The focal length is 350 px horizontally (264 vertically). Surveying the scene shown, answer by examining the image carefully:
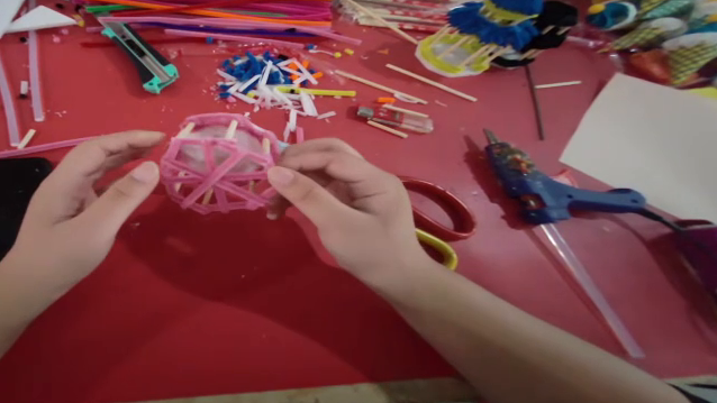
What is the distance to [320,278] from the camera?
0.300m

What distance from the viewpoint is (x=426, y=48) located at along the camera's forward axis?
46.6cm

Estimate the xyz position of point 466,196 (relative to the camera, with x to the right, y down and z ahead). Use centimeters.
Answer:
(9.1, -0.9, 40.5)

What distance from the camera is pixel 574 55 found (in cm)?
58.0

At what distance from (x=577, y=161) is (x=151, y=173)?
44.2 centimetres

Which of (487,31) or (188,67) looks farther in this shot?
(487,31)

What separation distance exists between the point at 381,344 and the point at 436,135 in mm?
261

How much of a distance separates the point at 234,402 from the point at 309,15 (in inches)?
20.08

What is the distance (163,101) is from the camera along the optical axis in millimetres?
298

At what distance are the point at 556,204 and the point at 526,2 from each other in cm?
24.8

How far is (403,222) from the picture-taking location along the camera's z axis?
0.799ft

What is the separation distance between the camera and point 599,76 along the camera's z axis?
579 mm

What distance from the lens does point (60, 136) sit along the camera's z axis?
23.5cm

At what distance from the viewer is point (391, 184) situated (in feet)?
0.766

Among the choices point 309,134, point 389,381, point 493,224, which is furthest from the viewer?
point 493,224

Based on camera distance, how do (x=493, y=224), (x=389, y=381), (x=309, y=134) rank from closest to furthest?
(x=389, y=381), (x=309, y=134), (x=493, y=224)

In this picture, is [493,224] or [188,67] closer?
[188,67]

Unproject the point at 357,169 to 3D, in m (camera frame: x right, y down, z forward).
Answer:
(-0.001, -0.025, 0.227)

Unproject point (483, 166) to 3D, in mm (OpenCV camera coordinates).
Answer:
(110, -48, 419)

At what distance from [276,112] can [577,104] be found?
36.6cm

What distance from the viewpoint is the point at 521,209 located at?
0.414m

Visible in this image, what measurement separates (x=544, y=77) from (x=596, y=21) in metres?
0.150
